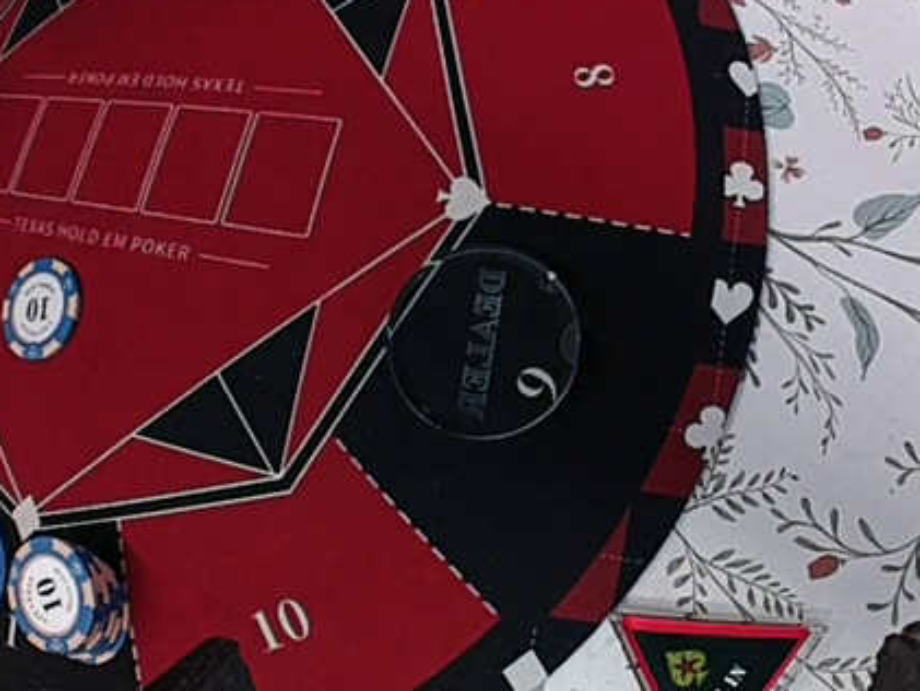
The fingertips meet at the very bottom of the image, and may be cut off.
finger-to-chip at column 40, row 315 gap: 25.0 cm
